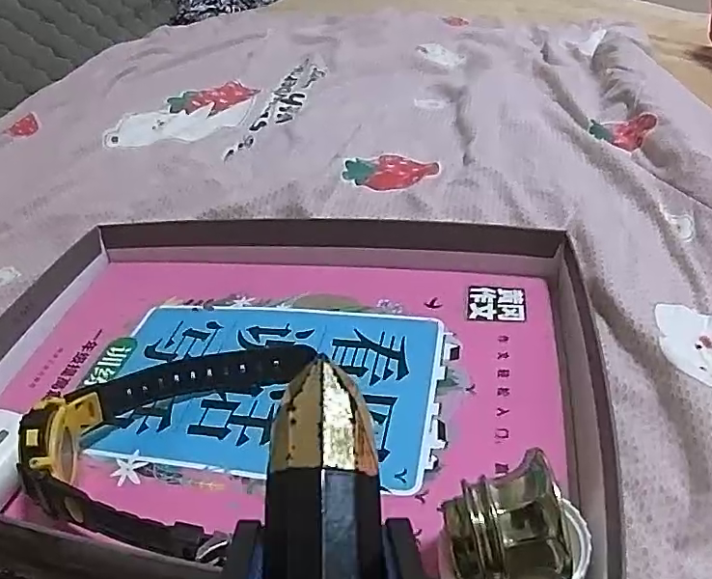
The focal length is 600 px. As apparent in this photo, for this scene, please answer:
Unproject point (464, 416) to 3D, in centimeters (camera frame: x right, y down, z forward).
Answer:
(4.6, 5.3, 24.4)

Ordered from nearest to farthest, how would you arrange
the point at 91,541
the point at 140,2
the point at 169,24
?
the point at 91,541 → the point at 140,2 → the point at 169,24

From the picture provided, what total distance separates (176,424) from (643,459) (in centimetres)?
20.6

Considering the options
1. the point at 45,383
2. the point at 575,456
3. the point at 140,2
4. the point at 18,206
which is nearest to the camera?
the point at 575,456

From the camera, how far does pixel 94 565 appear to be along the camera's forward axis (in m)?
0.174

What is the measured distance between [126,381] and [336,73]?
1.601 ft

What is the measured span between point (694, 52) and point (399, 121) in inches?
28.26

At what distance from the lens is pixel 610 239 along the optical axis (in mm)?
357

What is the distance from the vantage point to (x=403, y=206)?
1.308 feet

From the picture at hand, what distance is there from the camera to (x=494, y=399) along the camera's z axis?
9.85 inches

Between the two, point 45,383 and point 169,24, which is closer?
point 45,383

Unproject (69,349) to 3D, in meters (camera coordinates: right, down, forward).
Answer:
(-0.161, 0.030, 0.305)

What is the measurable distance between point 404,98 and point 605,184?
0.221 metres

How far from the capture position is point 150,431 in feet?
0.804

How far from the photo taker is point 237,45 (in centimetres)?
77.5

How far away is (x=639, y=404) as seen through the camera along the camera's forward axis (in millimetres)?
250

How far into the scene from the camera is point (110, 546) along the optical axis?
0.163 metres

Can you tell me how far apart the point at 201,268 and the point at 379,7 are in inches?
37.75

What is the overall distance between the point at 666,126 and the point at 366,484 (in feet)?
1.557

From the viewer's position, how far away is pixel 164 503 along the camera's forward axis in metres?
0.213

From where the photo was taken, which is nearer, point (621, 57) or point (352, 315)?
point (352, 315)

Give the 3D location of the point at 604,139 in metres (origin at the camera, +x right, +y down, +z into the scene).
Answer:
(0.223, -0.142, 0.494)

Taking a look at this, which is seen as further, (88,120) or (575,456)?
(88,120)
